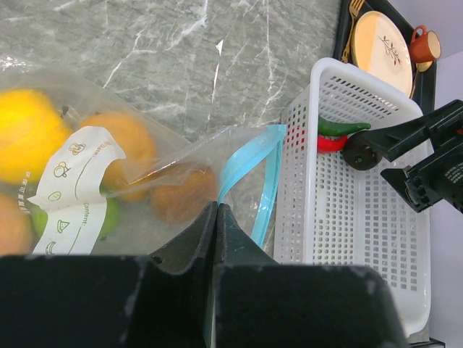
Distance of the dark round fruit from the gripper fingertips (cm)?

38.5

Could you estimate how far the red pepper at pixel (325, 145) is from the fingertips of the gripper (cm)?

34.1

Compared with the jaws, is the green pepper at pixel (330, 128) on the left or the right?

right

What's the forward offset of the green pepper at pixel (330, 128) from the fingertips along the tool axis (cm)?

26.8

